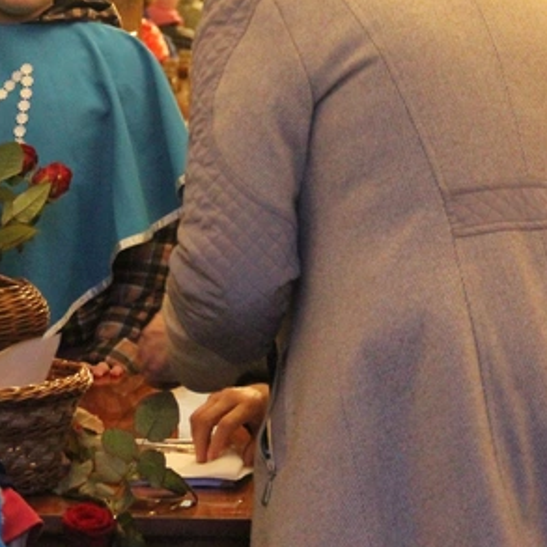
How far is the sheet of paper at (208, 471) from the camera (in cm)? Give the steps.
Opposite edges: (165, 464), (253, 469)
Real size ≈ 10.8 cm
Size in the image = √((253 - 165)² + (469 - 464)²) = 88 px
Focal length ≈ 1860 px
Depth = focal length · real size / size in the image = 1860 · 10.8 / 88 = 228.3 cm
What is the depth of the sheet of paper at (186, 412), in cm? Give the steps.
Opposite edges: (184, 387), (184, 440)
Real size ≈ 7.7 cm
Size in the image = 440 - 387 = 53 px
Depth = focal length · real size / size in the image = 1860 · 7.7 / 53 = 270.2 cm
